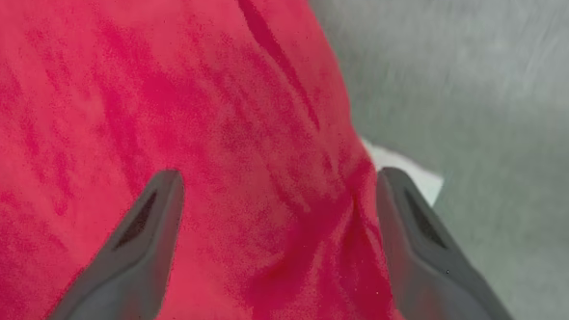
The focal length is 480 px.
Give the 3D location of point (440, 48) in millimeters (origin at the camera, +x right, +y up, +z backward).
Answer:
(54, 39, -163)

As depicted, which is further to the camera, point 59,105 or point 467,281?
point 59,105

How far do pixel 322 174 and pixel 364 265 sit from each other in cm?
3.4

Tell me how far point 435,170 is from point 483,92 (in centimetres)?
3.2

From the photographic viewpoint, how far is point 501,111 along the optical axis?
0.540ft

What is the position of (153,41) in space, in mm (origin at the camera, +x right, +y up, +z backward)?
(-47, 43, -167)

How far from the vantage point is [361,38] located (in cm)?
16.5

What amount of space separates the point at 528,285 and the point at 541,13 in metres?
0.094

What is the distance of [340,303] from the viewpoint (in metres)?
0.173

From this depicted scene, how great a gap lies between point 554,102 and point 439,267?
0.362 feet

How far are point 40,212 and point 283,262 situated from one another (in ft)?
0.306

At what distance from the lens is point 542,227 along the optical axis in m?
0.169

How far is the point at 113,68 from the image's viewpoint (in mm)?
171

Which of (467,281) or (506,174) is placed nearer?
(467,281)

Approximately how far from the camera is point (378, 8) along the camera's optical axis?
163mm

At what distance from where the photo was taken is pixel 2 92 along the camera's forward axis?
0.174 m

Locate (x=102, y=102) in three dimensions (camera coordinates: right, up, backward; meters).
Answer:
(-0.067, 0.021, -0.173)

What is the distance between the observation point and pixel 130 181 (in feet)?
0.569

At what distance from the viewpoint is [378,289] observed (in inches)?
6.77

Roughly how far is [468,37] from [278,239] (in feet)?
0.317
